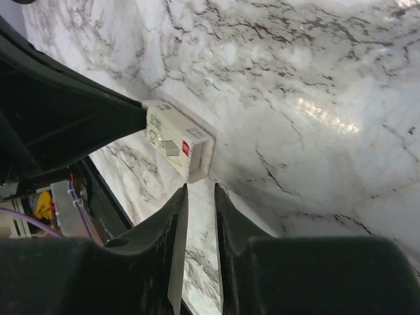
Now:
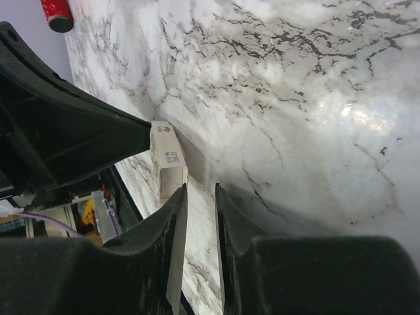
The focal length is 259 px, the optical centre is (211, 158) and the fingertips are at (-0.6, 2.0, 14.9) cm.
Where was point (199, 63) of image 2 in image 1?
[212, 45]
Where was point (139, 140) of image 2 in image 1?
[130, 121]
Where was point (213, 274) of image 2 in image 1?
[209, 257]
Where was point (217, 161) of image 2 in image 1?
[225, 145]
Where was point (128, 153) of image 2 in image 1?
[117, 136]
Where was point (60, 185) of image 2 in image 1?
[44, 172]
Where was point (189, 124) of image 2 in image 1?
[193, 107]
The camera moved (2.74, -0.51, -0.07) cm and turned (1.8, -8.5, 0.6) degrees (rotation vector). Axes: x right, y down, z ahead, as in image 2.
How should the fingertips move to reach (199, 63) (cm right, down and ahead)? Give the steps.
In image 1: (212, 45)
Lens distortion: small
Corrected for the turn = (212, 45) rotated by (-1.8, 8.5, -0.6) degrees = (249, 53)
Shift in x = 249 − 199 = 50 px
Pixels from centre = 249 − 211 = 38 px
Depth = (focal length × move right − pixels from centre × move ahead) / shift = (259 × 2.74 − 38 × (-0.07)) / 50 = (709.66 − (-2.66)) / 50 = 712.32 / 50 = 14.2 cm
Right of the camera = (x − centre x) × depth / focal length = (199 − 211) × 14.2 / 259 = -0.7 cm
Down from the camera = (y − centre y) × depth / focal length = (63 − 158) × 14.2 / 259 = -5.2 cm
Offset = (right, down, depth) − fingertips = (-0.7, -5.2, 14.2) − (-0.6, 2.0, 14.9) = (-0.1, -7.2, -0.7) cm
Between the fingers? no
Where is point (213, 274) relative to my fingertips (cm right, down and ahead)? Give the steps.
In image 1: (209, 257)
Lens distortion: small
Corrected for the turn = (209, 257) rotated by (-1.8, 8.5, -0.6) degrees = (249, 267)
Shift in x = 249 − 213 = 36 px
Pixels from centre = 249 − 211 = 38 px
Depth = (focal length × move right − pixels from centre × move ahead) / shift = (259 × 2.74 − 38 × (-0.07)) / 36 = (709.66 − (-2.66)) / 36 = 712.32 / 36 = 19.8 cm
Right of the camera = (x − centre x) × depth / focal length = (213 − 211) × 19.8 / 259 = 0.2 cm
Down from the camera = (y − centre y) × depth / focal length = (274 − 158) × 19.8 / 259 = 8.9 cm
Offset = (right, down, depth) − fingertips = (0.2, 8.9, 19.8) − (-0.6, 2.0, 14.9) = (0.8, 6.9, 4.9) cm
Between the fingers? no
